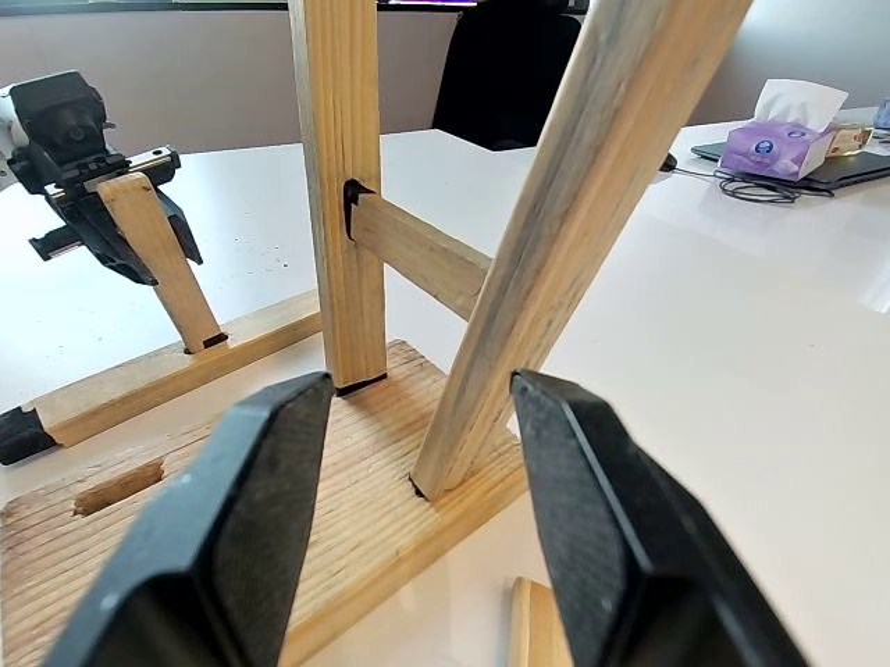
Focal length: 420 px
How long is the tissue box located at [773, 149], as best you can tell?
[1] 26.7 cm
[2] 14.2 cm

[2]

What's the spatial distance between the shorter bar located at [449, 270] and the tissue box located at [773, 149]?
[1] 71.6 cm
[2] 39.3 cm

[1]

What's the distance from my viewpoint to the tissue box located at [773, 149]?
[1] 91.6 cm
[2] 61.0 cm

[2]

